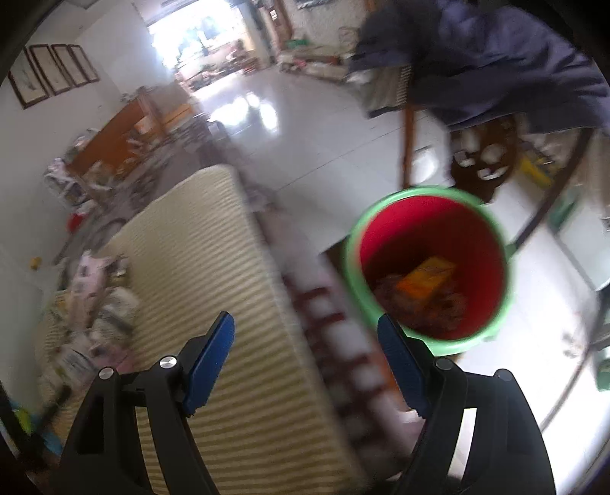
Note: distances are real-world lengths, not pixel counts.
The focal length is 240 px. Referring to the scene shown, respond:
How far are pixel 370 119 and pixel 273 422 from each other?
6.422 feet

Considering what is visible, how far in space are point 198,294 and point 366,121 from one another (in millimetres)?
1845

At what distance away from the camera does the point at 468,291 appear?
0.340 m

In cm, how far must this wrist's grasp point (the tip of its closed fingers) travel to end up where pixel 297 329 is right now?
6.3

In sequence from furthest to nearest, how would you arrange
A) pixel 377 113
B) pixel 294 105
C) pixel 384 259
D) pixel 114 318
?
pixel 294 105, pixel 377 113, pixel 384 259, pixel 114 318

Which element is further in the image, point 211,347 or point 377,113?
point 377,113

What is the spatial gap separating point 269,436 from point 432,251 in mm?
409

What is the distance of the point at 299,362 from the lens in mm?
173

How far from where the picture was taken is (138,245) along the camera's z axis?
32.6 cm

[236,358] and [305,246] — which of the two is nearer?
[236,358]

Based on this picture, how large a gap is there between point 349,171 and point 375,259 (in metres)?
1.073

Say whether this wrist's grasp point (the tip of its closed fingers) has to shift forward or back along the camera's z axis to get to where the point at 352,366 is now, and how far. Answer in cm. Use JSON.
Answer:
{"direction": "forward", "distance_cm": 3.5}

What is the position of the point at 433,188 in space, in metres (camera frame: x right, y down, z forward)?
(0.198, -0.105, 0.311)

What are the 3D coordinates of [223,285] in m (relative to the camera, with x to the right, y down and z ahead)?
(-0.085, 0.031, 0.234)

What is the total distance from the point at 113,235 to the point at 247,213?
0.370 meters

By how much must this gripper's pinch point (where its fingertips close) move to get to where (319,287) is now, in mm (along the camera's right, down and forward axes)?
(12, -8, 83)

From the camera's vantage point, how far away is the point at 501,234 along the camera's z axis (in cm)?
24.4

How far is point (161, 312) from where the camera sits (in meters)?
0.242

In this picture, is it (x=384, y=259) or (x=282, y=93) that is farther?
(x=282, y=93)

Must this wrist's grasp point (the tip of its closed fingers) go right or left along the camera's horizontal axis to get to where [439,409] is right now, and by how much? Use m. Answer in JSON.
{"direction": "right", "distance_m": 0.038}

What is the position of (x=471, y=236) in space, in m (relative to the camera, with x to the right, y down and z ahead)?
(0.270, -0.032, 0.308)

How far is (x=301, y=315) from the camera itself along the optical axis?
0.640 ft

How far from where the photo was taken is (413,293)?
14.45 inches

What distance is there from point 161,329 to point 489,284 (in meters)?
0.451

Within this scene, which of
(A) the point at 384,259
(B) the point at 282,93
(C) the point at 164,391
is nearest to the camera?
(C) the point at 164,391

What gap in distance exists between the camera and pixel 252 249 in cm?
24.6

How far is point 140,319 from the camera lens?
246 millimetres
